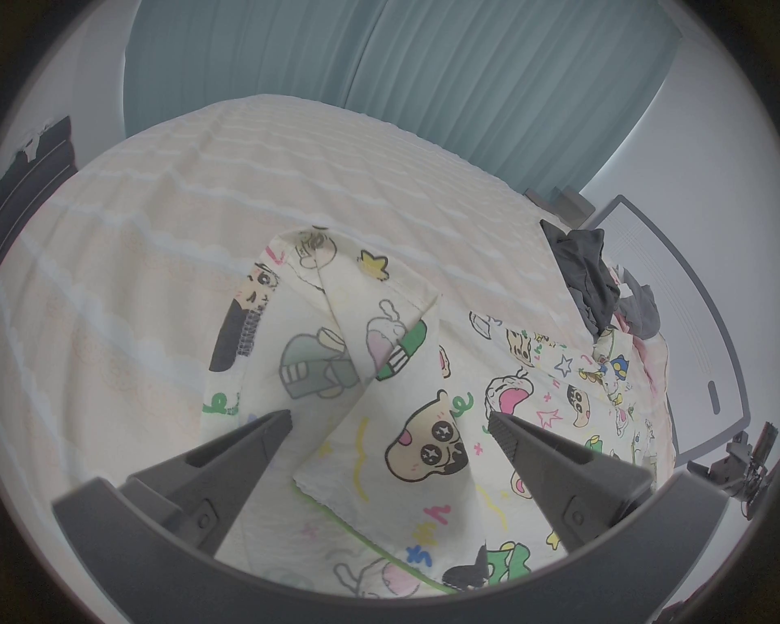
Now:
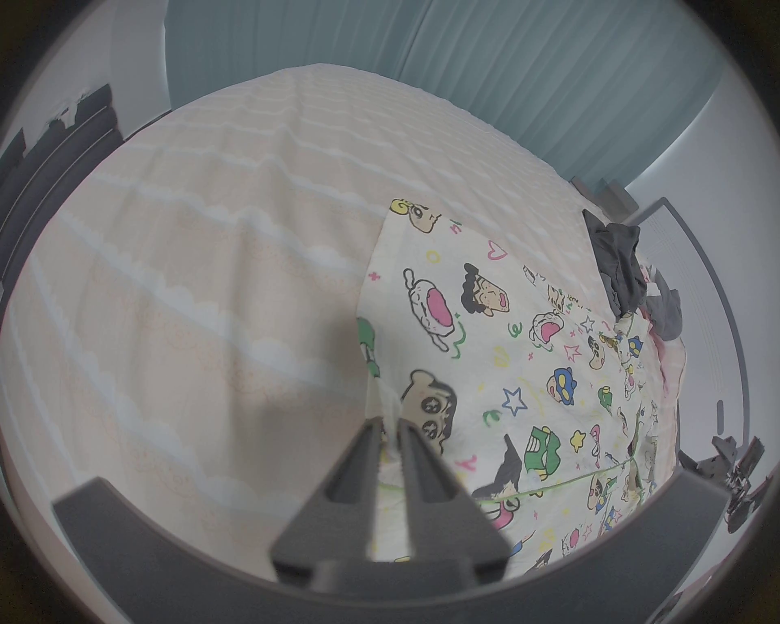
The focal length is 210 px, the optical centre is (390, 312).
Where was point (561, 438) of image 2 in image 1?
[532, 545]
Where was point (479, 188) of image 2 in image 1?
[410, 212]
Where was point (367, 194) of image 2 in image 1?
[235, 244]
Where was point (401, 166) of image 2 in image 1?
[301, 197]
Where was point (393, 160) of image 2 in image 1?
[292, 191]
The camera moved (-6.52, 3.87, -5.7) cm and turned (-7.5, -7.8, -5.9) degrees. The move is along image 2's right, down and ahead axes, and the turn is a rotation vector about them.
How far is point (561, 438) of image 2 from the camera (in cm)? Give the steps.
Match in image 1: (532, 545)
Lens distortion: too large to triangulate
Depth by eye ≈ 13.7 cm
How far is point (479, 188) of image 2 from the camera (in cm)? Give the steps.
Match in image 1: (410, 212)
Lens distortion: too large to triangulate
Depth by eye ≈ 28.2 cm
